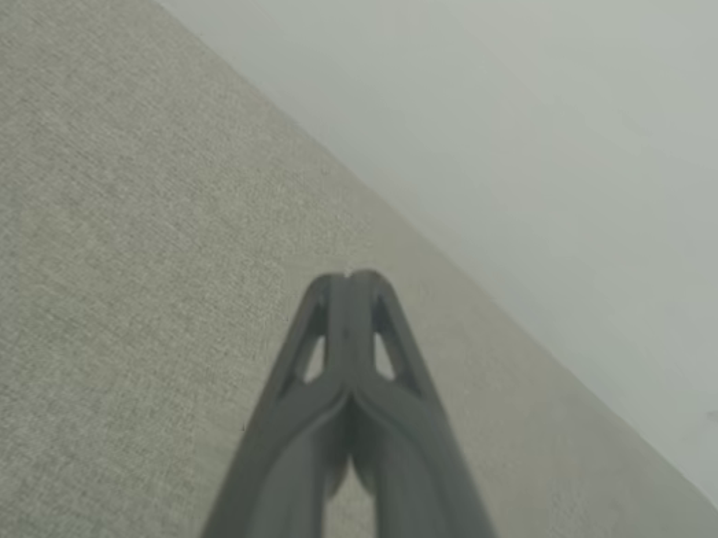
Query: Find the distance between the spot at pixel x=511, y=258 and the camera. (Unit: cm)
Result: The camera depth at the spot at pixel x=511, y=258 is 75 cm.
Query: Is the spot at pixel x=526, y=378 nearer to the camera than the spot at pixel x=142, y=327, or the other way round?
Result: Looking at the spot at pixel x=142, y=327 and the spot at pixel x=526, y=378, the camera sits closer to the spot at pixel x=142, y=327.
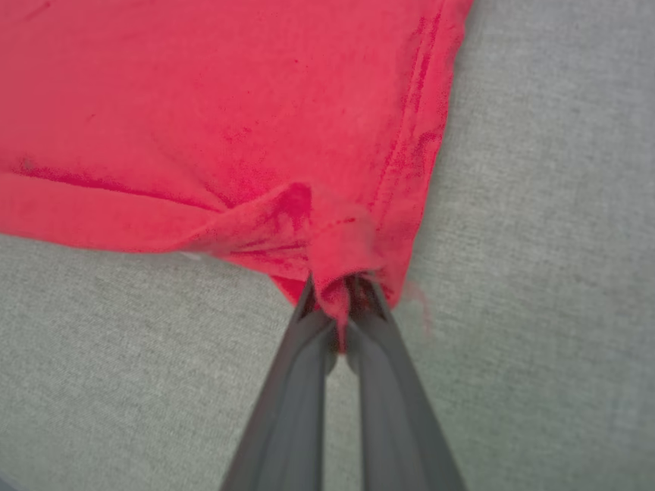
Query: Find the distance between the spot at pixel x=60, y=59 and the camera. (Unit: cm)
Result: The camera depth at the spot at pixel x=60, y=59 is 19 cm.
Query: Is the spot at pixel x=217, y=98 nearer to the camera than the spot at pixel x=500, y=304, or the other way round?
Result: Looking at the spot at pixel x=500, y=304 and the spot at pixel x=217, y=98, the camera sits closer to the spot at pixel x=500, y=304.
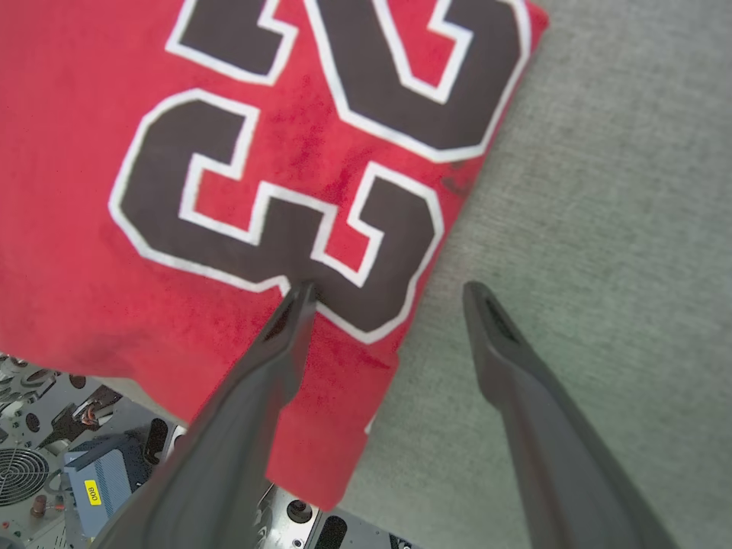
Query: Find the distance between the spot at pixel x=499, y=225 and the camera. (Unit: cm)
Result: The camera depth at the spot at pixel x=499, y=225 is 10 cm.
Query: Is the spot at pixel x=577, y=103 nearer to the camera than the spot at pixel x=509, y=501, or the other way round?
Result: Looking at the spot at pixel x=509, y=501 and the spot at pixel x=577, y=103, the camera sits closer to the spot at pixel x=577, y=103.
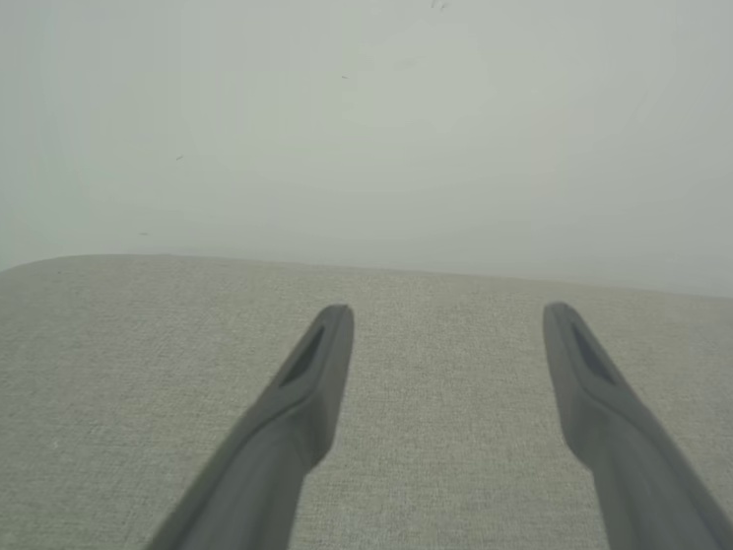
Query: Find the distance between the spot at pixel x=3, y=6 and the camera. (Unit: cm)
Result: The camera depth at the spot at pixel x=3, y=6 is 62 cm.
Query: Is the spot at pixel x=423, y=248 nearer to the camera than the spot at pixel x=383, y=549, or the other way round?
Result: Looking at the spot at pixel x=383, y=549 and the spot at pixel x=423, y=248, the camera sits closer to the spot at pixel x=383, y=549.
